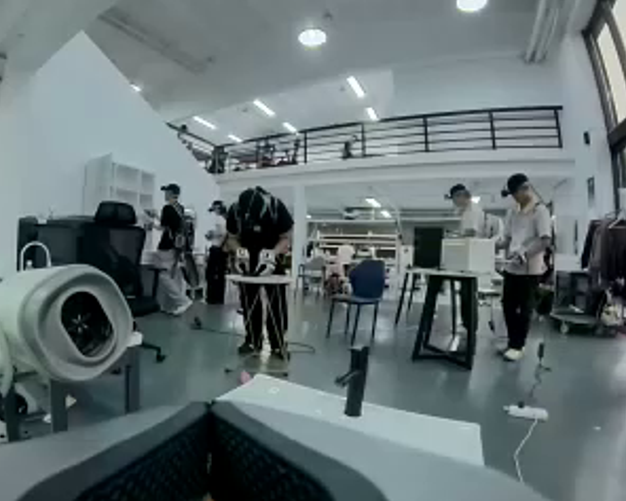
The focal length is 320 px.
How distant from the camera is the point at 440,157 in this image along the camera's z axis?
5.736m

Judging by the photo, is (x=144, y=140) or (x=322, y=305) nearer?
(x=144, y=140)

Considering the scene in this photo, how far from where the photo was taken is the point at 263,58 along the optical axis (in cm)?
656.7

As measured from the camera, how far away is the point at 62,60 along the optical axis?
8.370 feet

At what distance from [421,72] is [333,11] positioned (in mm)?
2128

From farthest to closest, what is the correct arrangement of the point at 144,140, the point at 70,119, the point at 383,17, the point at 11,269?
the point at 383,17
the point at 144,140
the point at 70,119
the point at 11,269

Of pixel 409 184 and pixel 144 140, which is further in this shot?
pixel 409 184

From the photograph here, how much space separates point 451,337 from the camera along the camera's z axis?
3446mm

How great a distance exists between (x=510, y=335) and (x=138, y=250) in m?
3.328

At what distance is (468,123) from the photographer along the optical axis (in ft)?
19.016

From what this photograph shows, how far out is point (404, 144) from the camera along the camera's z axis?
588.7 cm

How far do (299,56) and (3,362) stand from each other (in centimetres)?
768.1

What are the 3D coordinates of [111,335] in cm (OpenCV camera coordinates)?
(-12.2, 5.5, 16.7)

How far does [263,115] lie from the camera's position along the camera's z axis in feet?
25.780

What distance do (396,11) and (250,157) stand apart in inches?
167.19

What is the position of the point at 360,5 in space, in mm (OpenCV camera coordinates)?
(1124, -4475, 5221)

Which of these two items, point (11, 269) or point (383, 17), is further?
point (383, 17)

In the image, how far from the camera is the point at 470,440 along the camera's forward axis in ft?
2.119

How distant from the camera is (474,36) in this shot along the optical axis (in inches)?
212.36

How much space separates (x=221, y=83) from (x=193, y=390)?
24.871 feet

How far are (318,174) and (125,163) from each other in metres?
3.840

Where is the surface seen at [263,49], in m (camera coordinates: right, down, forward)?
(-0.887, -4.436, 6.325)

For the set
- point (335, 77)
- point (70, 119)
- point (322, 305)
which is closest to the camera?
point (70, 119)
